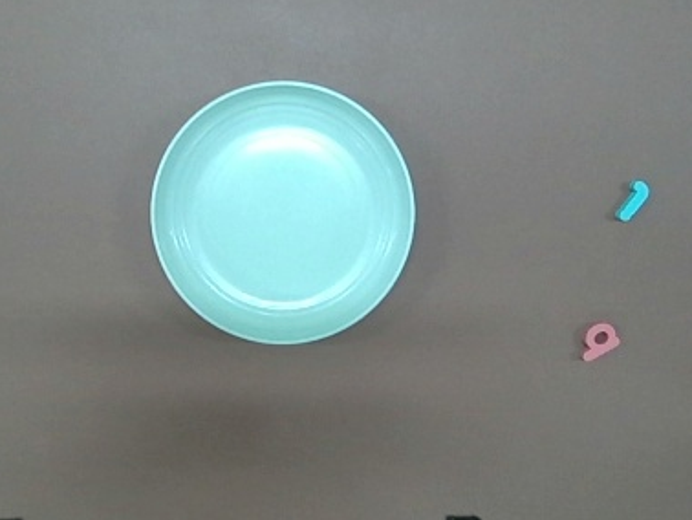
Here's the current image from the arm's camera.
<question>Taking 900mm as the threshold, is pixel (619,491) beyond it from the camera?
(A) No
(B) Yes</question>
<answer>A</answer>
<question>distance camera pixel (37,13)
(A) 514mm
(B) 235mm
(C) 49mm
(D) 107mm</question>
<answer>A</answer>
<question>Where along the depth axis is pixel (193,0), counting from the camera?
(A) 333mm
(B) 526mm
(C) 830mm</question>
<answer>B</answer>
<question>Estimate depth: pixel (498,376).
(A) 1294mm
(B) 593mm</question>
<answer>B</answer>
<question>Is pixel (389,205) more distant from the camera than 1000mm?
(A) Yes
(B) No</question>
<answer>B</answer>
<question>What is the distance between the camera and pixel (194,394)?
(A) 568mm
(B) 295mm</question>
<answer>A</answer>
